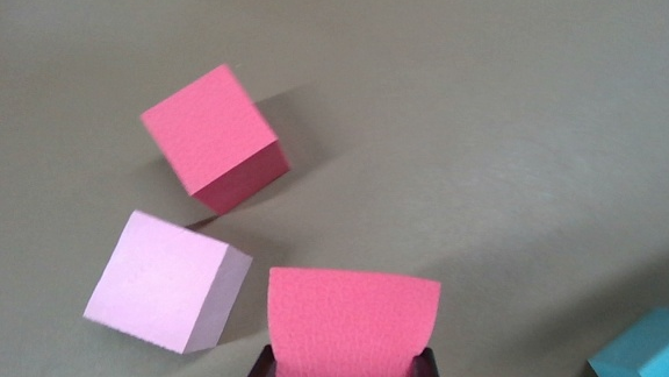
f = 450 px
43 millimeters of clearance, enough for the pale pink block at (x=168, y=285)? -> No.
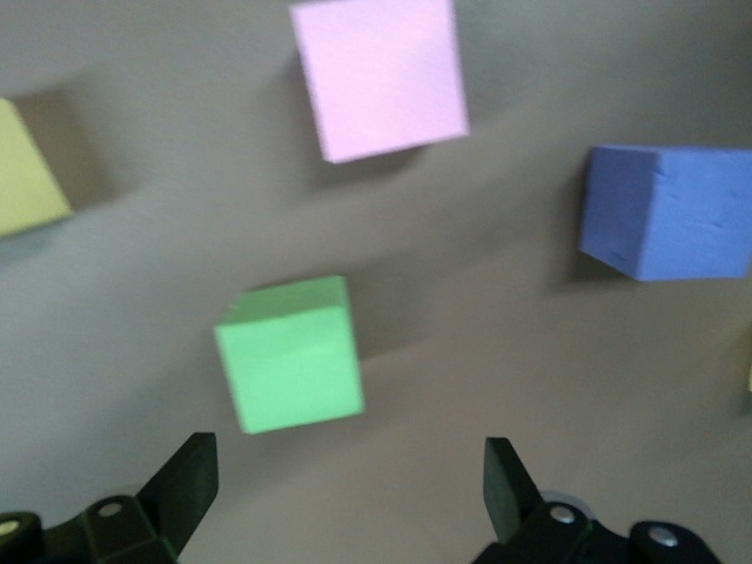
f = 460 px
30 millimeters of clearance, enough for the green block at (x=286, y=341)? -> No.
